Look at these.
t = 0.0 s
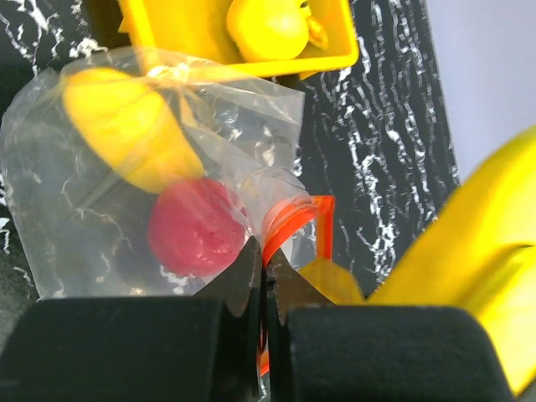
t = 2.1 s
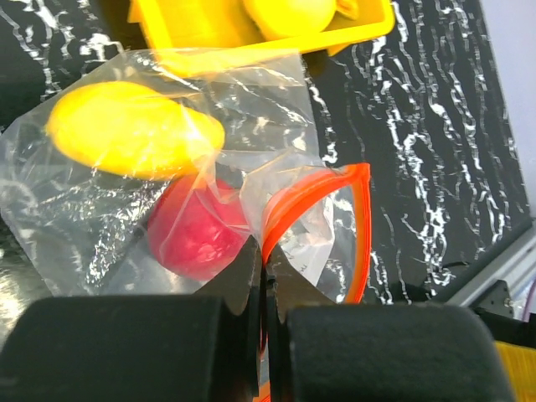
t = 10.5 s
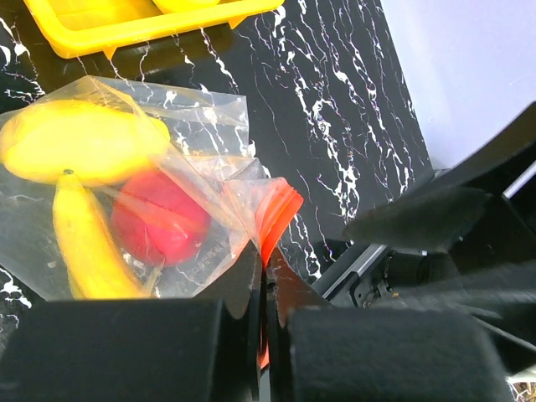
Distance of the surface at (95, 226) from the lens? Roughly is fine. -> Around 23 cm
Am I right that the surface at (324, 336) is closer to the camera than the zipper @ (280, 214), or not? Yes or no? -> Yes
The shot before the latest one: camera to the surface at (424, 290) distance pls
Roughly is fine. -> Around 43 cm
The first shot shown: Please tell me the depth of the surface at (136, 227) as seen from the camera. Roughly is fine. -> Around 26 cm
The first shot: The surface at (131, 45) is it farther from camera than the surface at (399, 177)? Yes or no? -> No
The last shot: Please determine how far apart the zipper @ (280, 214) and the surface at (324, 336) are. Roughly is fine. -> Around 9 cm
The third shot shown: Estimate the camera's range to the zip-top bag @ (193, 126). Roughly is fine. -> Around 35 cm
